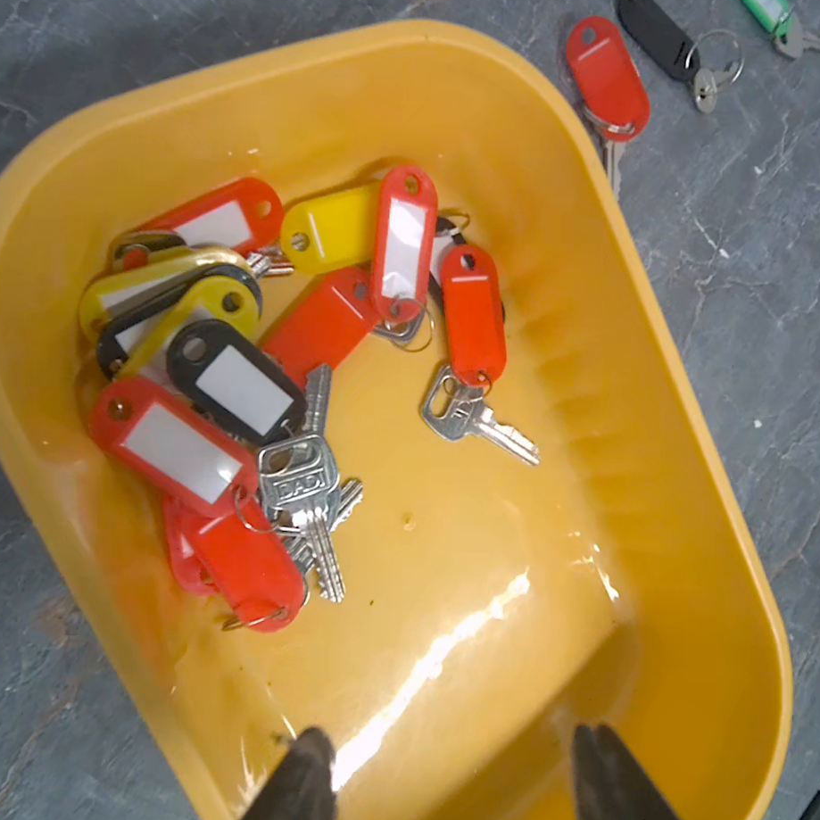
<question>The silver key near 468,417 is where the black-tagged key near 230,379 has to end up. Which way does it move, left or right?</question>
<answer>right</answer>
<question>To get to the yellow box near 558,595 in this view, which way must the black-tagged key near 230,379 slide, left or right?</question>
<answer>right</answer>
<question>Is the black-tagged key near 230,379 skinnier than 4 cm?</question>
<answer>yes</answer>
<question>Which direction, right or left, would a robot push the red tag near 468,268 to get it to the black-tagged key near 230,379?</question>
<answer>left</answer>
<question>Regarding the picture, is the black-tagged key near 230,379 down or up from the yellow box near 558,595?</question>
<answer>up</answer>
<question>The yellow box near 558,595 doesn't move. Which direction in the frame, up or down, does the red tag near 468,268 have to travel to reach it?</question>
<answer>down</answer>
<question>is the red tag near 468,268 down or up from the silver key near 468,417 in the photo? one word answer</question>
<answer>up</answer>
